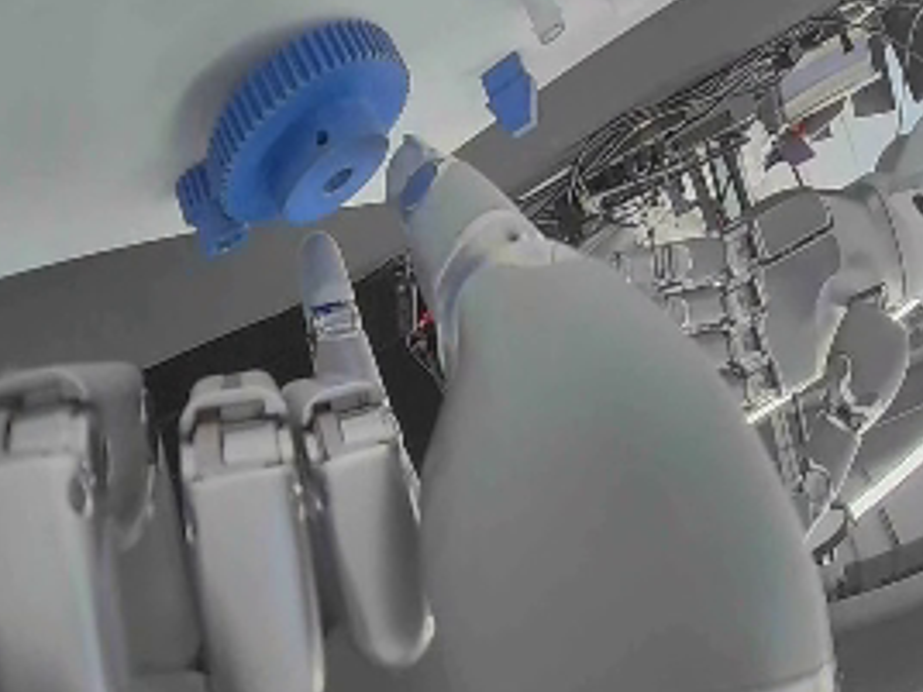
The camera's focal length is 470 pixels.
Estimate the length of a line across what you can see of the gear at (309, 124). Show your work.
Actual size ≈ 7.4 cm
Endpoints: (197, 237), (392, 42)
Size in pixels = √((392 − 197)² + (237 − 42)²) = 276 px
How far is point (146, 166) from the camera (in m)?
0.108
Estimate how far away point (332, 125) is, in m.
0.109
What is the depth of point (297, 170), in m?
0.110
